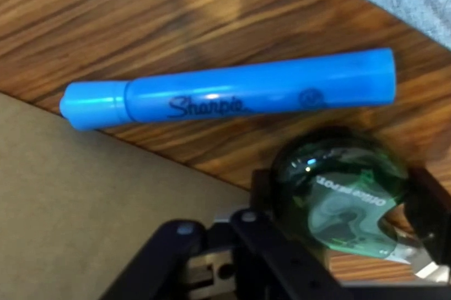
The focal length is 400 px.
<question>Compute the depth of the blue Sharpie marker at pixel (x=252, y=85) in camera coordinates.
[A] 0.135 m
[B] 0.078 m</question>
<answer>A</answer>
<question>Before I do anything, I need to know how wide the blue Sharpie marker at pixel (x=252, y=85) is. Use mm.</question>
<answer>17 mm</answer>
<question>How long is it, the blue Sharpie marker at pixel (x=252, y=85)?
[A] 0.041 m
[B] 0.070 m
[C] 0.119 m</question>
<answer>C</answer>
